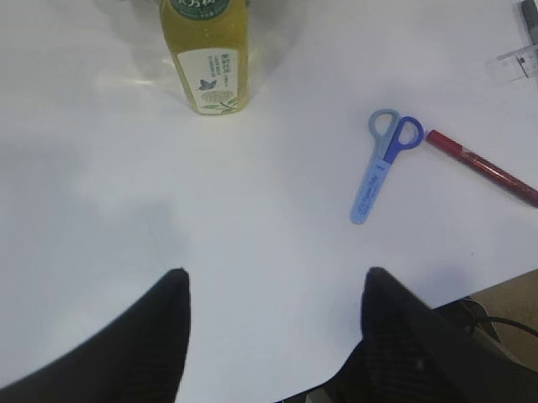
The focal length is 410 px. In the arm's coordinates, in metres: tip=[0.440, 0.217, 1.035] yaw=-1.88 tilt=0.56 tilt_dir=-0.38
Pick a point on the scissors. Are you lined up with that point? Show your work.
Scissors: at (389, 144)
Spot straight below the gripper: (259, 277)
Offset right in the image ~ 0.127 m
Offset up in the image ~ 0.130 m
Image right, in the arm's axes = (cos(yaw), sin(yaw)) = (cos(-1.88), sin(-1.88)) = (-0.304, -0.953)
Image up, in the arm's axes = (-sin(yaw), cos(yaw)) = (0.953, -0.304)
Move = offset right * image right + offset up * image up = 0.127 * (-0.304, -0.953) + 0.130 * (0.953, -0.304) = (0.085, -0.161) m
Target = tip + move = (0.440, 0.217) + (0.085, -0.161) = (0.525, 0.056) m
Distance to move = sqrt(0.085**2 + (-0.161)**2) = 0.182 m
Lined up (within 0.02 m)? 0.182 >= 0.02, so no
